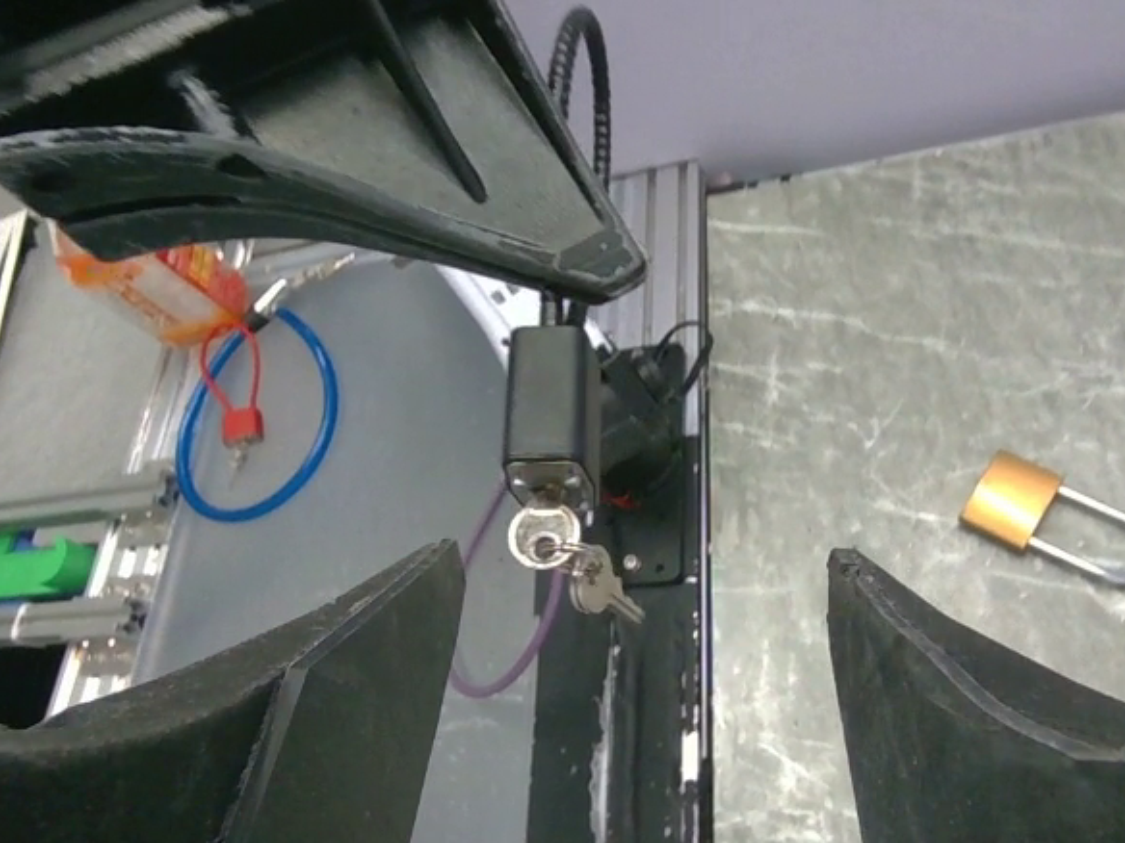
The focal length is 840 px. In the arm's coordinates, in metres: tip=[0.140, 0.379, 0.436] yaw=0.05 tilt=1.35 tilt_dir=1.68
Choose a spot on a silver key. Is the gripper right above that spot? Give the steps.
Silver key: pixel (546, 528)
Going straight down, the gripper lands at: (867, 789)
Error right in the image ≈ -0.025 m
Error up in the image ≈ 0.015 m
Image right, in the arm's axes = (cos(yaw), sin(yaw)) = (cos(0.05), sin(0.05)) = (0.999, 0.050)
Image up, in the arm's axes = (-sin(yaw), cos(yaw)) = (-0.050, 0.999)
Move = error right * image right + error up * image up = -0.025 * (0.999, 0.050) + 0.015 * (-0.050, 0.999) = (-0.026, 0.014) m
New position = tip + move = (0.140, 0.379) + (-0.026, 0.014) = (0.114, 0.393) m
Distance to move = sqrt((-0.026)^2 + 0.014^2) = 0.030 m
Lined up (within 0.02 m)? 0.030 >= 0.02, so no
